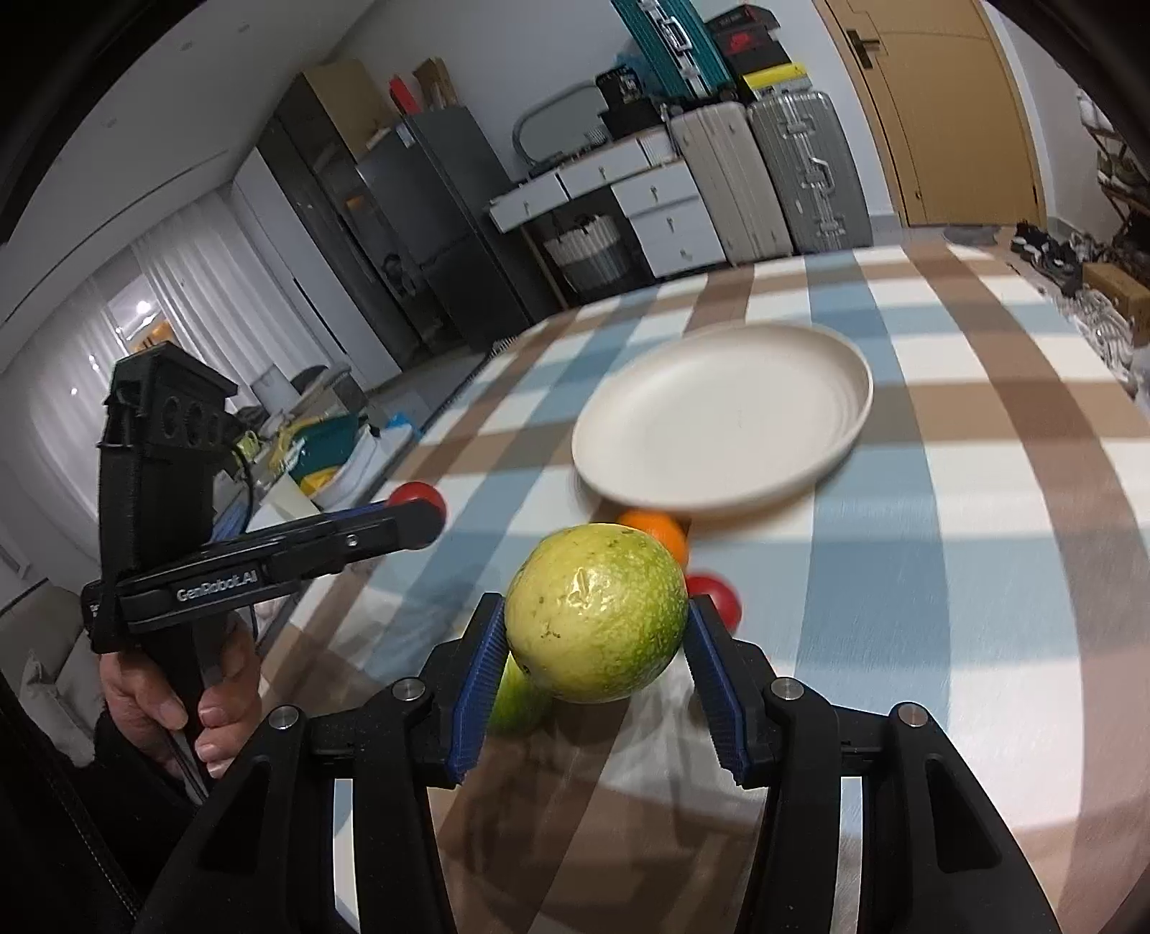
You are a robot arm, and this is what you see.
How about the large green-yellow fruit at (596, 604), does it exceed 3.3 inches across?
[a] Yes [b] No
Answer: b
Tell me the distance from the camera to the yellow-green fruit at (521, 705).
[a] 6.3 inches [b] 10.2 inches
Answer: a
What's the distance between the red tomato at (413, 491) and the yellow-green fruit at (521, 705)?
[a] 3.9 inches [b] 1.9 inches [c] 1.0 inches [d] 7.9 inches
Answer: a
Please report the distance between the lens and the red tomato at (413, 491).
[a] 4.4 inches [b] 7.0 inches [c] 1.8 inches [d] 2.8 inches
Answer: b
